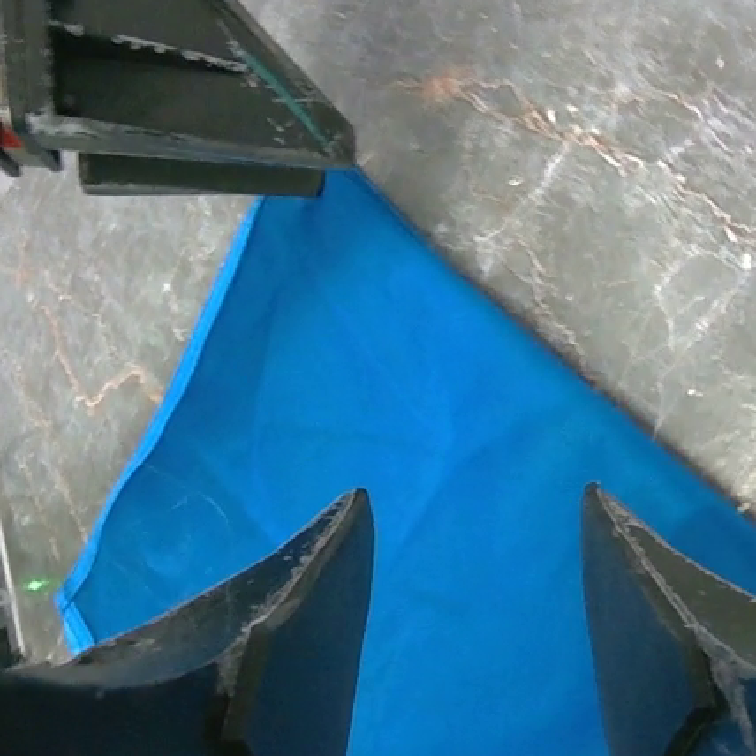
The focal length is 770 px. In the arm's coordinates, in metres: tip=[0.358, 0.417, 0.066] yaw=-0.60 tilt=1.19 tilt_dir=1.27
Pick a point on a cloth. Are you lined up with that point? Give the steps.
Cloth: pixel (364, 378)
Going straight down, the gripper lands at: (605, 524)
Offset right in the image ≈ -0.085 m
Offset up in the image ≈ 0.050 m
Image right, in the arm's axes = (cos(yaw), sin(yaw)) = (cos(-0.60), sin(-0.60)) = (0.825, -0.565)
Image up, in the arm's axes = (-sin(yaw), cos(yaw)) = (0.565, 0.825)
Move = offset right × image right + offset up × image up = -0.085 × (0.825, -0.565) + 0.050 × (0.565, 0.825) = (-0.042, 0.089) m
Target = tip + move = (0.358, 0.417) + (-0.042, 0.089) = (0.316, 0.506) m
Distance to move = √((-0.042)² + 0.089²) = 0.098 m
Lined up (within 0.02 m)? 0.098 ≥ 0.02, so no
